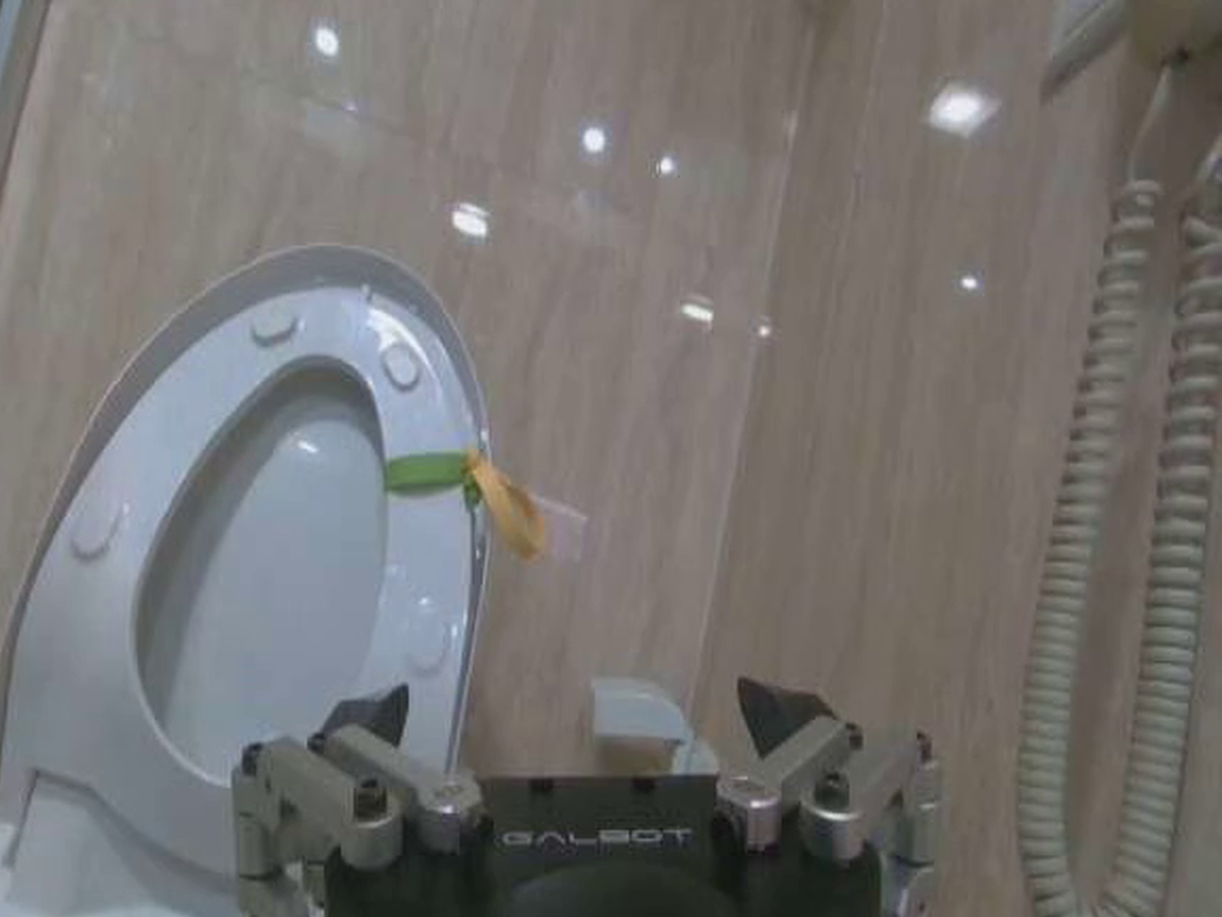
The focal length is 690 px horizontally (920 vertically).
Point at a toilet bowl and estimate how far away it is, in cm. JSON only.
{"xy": [231, 579], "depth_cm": 65.3}
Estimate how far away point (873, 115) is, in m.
0.75
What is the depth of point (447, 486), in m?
0.63
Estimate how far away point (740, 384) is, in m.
0.99
